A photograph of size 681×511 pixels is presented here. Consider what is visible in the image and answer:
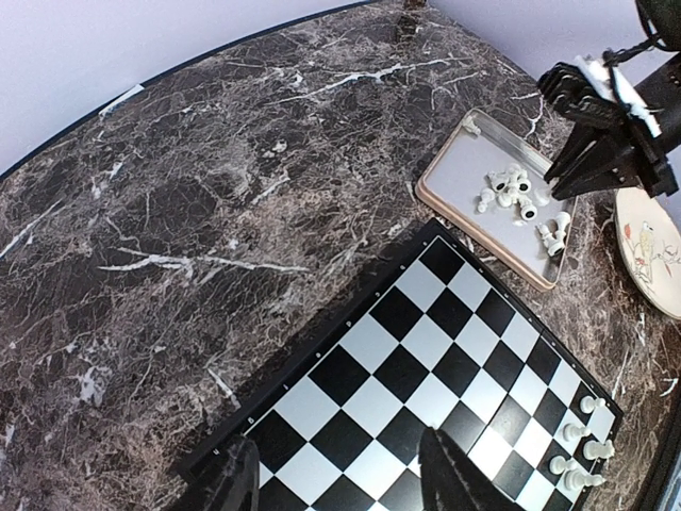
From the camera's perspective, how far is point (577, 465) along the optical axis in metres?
0.231

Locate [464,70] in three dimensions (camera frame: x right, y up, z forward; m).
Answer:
(0.190, 0.265, 0.451)

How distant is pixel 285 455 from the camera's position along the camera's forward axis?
0.691 ft

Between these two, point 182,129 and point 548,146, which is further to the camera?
point 548,146

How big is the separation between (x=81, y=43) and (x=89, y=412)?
0.343 meters

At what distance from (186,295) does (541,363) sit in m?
0.293

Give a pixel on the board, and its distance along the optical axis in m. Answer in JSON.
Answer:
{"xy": [425, 351], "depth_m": 0.255}

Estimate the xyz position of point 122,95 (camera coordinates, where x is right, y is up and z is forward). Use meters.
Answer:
(-0.244, 0.189, 0.351)

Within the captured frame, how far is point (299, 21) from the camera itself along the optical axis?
0.441 m

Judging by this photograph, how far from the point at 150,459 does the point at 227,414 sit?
0.218 ft

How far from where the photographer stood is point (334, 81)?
387mm

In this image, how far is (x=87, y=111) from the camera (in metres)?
0.331

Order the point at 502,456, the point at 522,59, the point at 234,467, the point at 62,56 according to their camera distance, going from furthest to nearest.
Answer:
1. the point at 522,59
2. the point at 62,56
3. the point at 502,456
4. the point at 234,467

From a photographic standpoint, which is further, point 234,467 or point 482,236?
point 482,236

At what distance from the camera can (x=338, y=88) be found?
1.254 ft

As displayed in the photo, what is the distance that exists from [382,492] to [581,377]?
208mm

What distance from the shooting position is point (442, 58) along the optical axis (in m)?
0.455

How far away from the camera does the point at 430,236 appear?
11.76 inches
